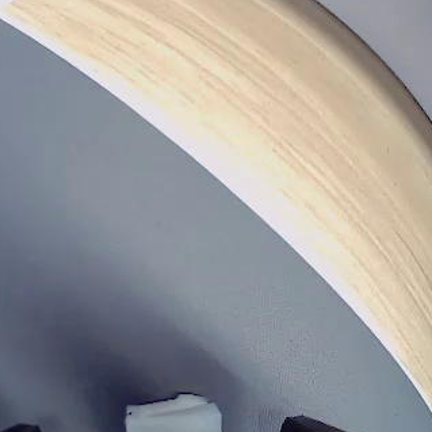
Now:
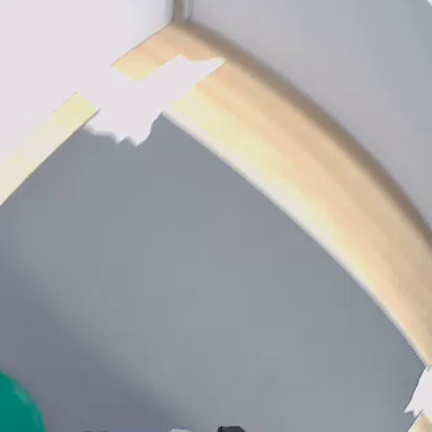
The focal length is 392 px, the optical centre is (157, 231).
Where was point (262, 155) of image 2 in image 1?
[178, 67]
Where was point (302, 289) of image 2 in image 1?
[263, 385]
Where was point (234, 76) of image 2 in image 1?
out of view
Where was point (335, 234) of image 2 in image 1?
[350, 254]
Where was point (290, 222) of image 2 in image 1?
[243, 227]
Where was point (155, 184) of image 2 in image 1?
out of view
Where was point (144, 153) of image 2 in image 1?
out of view
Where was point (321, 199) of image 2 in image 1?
[322, 170]
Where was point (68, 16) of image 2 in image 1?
out of view
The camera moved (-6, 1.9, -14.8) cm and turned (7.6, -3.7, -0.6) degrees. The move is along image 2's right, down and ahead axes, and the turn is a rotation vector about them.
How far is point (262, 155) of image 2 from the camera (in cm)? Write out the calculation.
In image 1: (178, 67)
Lens distortion: too large to triangulate
Estimated depth ≈ 26.2 cm
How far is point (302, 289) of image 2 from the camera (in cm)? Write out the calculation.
In image 1: (263, 385)
Lens distortion: too large to triangulate
Estimated depth ≈ 23.8 cm
